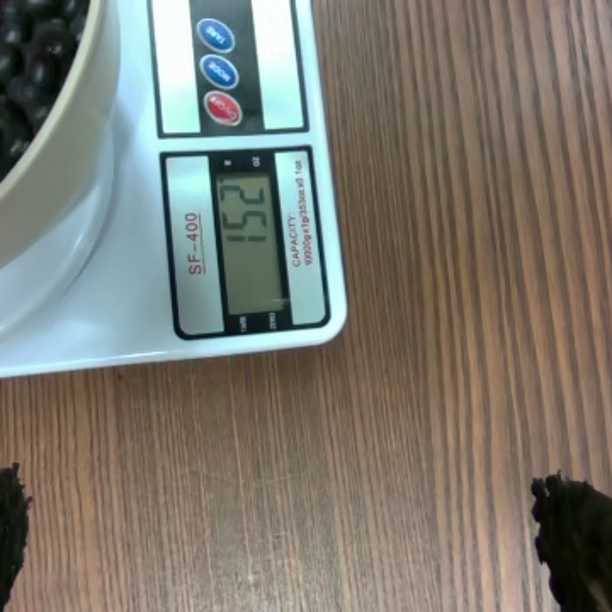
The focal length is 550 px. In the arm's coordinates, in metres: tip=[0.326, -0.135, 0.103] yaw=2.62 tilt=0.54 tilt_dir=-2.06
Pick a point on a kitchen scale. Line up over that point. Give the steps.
Kitchen scale: at (186, 269)
Where the gripper would land: (297, 419)
Error right in the image ≈ -0.039 m
Error up in the image ≈ 0.055 m
Image right, in the arm's axes = (cos(yaw), sin(yaw)) = (cos(2.62), sin(2.62)) = (-0.867, 0.498)
Image up, in the arm's axes = (-sin(yaw), cos(yaw)) = (-0.498, -0.867)
Move = error right × image right + error up × image up = -0.039 × (-0.867, 0.498) + 0.055 × (-0.498, -0.867) = (0.006, -0.067) m
New position = tip + move = (0.326, -0.135) + (0.006, -0.067) = (0.332, -0.202) m
Length of the move = √(0.006² + (-0.067)²) = 0.067 m
Lined up before moving (within 0.02 m)? 0.067 ≥ 0.02, so no
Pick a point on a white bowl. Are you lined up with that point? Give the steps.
White bowl: at (39, 189)
Where the gripper would land: (297, 419)
Error right in the image ≈ -0.057 m
Error up in the image ≈ 0.062 m
Image right, in the arm's axes = (cos(yaw), sin(yaw)) = (cos(2.62), sin(2.62)) = (-0.867, 0.498)
Image up, in the arm's axes = (-sin(yaw), cos(yaw)) = (-0.498, -0.867)
Move = error right × image right + error up × image up = -0.057 × (-0.867, 0.498) + 0.062 × (-0.498, -0.867) = (0.019, -0.082) m
New position = tip + move = (0.326, -0.135) + (0.019, -0.082) = (0.345, -0.217) m
Length of the move = √(0.019² + (-0.082)²) = 0.084 m
Lined up (within 0.02 m)? 0.084 ≥ 0.02, so no
